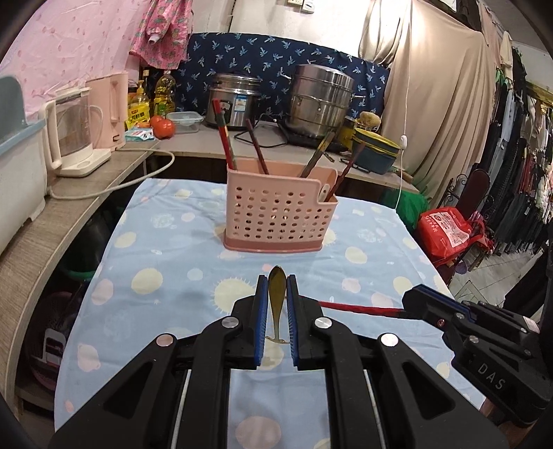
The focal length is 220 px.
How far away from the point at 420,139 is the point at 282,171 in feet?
3.947

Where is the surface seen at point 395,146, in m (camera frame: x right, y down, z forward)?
(0.483, -0.316, 0.739)

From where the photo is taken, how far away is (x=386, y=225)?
54.3 centimetres

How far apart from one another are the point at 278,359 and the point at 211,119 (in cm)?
94.4

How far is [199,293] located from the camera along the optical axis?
0.941 ft

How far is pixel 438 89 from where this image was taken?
810mm

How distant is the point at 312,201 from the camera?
1.105 feet

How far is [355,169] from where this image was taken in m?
0.810

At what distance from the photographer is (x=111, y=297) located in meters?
0.236

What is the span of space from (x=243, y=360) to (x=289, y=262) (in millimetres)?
306

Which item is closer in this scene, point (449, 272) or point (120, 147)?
point (120, 147)

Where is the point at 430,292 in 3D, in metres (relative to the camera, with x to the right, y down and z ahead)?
(0.115, 0.050, 0.124)

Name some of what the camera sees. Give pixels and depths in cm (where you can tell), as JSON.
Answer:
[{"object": "steel rice cooker", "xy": [234, 99], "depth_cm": 80.1}, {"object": "blue dotted cloth", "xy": [164, 264], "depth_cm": 31.3}, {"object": "slim brass-coloured metal spoon", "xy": [277, 306]}, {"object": "pink perforated plastic utensil caddy", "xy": [281, 208], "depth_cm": 33.2}, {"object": "red patterned chopstick", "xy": [360, 308]}, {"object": "tall steel steamer pot", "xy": [320, 99], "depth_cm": 75.1}]

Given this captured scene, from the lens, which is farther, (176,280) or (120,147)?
(120,147)

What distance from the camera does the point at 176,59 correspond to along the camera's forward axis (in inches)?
30.79

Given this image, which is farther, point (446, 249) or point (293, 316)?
point (446, 249)

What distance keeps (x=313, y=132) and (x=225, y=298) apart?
2.599 feet

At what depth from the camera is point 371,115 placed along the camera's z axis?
3.008 ft
